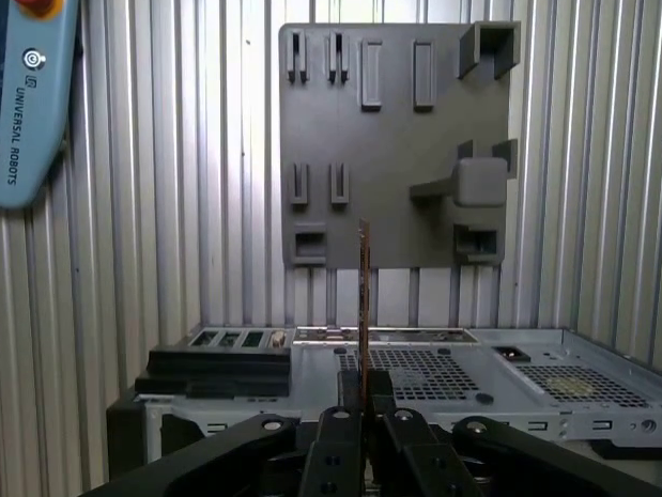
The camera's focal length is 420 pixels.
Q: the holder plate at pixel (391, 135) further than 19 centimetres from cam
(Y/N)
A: Y
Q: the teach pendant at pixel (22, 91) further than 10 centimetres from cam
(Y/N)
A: Y
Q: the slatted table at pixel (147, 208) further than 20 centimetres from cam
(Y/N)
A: Y
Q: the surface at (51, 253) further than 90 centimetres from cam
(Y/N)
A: N
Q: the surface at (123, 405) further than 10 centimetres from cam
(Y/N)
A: Y
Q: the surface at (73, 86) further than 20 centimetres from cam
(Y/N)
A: Y
